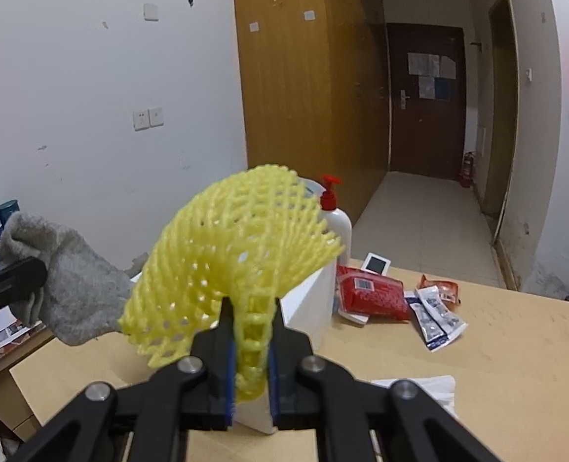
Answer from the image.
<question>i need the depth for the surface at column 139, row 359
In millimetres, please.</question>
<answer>372 mm</answer>
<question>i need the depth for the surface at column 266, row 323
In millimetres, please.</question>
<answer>92 mm</answer>
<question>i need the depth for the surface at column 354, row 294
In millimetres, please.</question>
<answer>422 mm</answer>
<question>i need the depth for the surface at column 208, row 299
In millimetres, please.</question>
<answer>113 mm</answer>
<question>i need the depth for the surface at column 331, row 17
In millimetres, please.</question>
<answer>1392 mm</answer>
